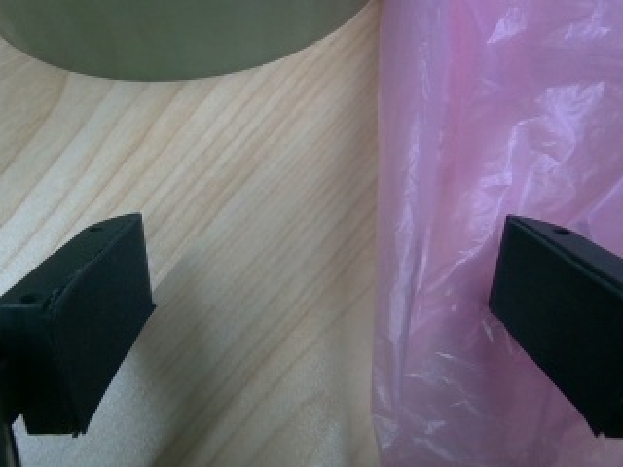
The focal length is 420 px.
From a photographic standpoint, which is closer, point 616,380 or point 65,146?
point 616,380

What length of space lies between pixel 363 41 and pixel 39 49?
10.3 centimetres

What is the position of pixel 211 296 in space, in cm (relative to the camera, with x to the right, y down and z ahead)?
(-2.4, 1.5, 10.1)

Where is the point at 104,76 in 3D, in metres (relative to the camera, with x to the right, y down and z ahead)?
(-0.066, -0.049, 0.129)

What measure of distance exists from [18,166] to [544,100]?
148mm

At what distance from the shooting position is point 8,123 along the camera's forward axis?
0.394 feet

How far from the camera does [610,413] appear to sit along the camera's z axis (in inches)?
2.62

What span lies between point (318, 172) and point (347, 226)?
0.018m

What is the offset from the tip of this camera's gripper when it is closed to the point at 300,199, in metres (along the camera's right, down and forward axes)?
(-0.006, -0.017, 0.001)

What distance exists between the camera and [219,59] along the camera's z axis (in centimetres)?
12.6

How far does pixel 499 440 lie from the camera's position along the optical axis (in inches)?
3.15

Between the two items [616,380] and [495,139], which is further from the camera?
[495,139]

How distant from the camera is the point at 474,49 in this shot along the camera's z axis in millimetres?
131

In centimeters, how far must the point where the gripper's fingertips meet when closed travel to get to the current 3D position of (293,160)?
3.0

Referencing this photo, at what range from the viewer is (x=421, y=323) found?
8.9 centimetres

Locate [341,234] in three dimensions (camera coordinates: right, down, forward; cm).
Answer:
(0.8, 0.0, 11.1)

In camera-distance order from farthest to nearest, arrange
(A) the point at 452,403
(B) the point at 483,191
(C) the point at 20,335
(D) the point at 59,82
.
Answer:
(D) the point at 59,82
(B) the point at 483,191
(A) the point at 452,403
(C) the point at 20,335

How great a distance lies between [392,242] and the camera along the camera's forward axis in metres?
0.097

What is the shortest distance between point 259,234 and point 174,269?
0.92 inches

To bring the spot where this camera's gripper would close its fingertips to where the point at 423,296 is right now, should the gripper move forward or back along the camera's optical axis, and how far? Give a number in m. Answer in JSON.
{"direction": "back", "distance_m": 0.022}

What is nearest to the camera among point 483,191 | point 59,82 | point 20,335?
point 20,335

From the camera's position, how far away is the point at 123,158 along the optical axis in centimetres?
11.7

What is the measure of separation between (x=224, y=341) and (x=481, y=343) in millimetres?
56

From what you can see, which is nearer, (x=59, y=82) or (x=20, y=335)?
(x=20, y=335)

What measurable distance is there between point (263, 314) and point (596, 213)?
0.082 metres

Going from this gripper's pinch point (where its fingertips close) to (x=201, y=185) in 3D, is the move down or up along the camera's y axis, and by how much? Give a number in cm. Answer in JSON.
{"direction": "up", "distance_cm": 2.1}

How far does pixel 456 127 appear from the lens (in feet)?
0.371
